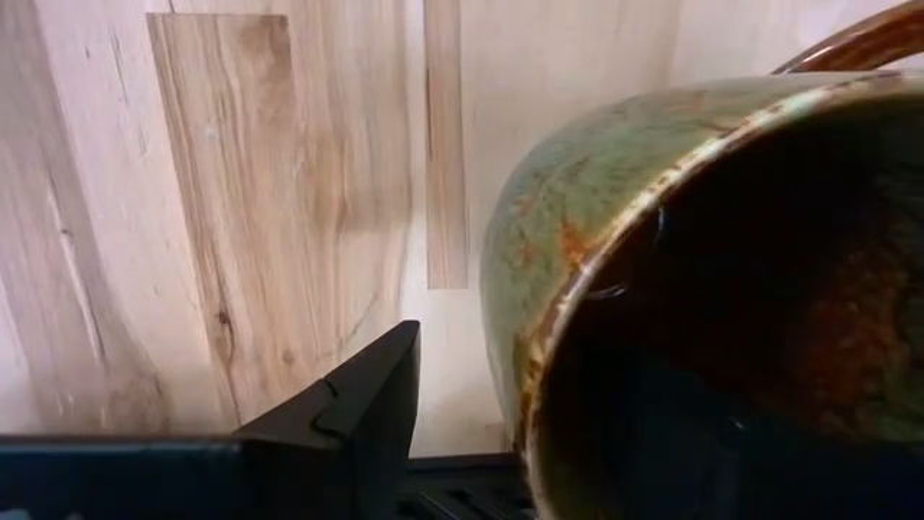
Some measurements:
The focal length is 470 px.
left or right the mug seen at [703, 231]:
right
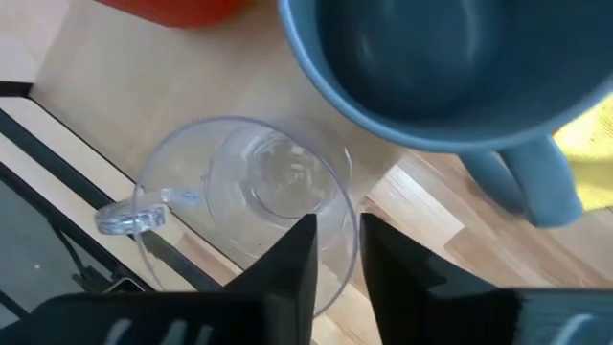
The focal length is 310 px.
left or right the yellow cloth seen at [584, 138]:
right
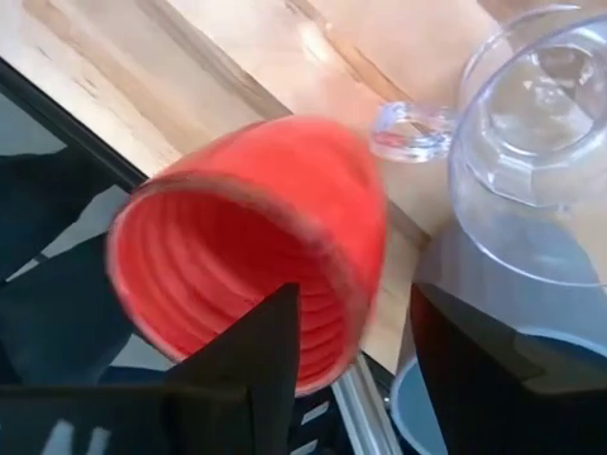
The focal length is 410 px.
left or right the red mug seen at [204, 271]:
left
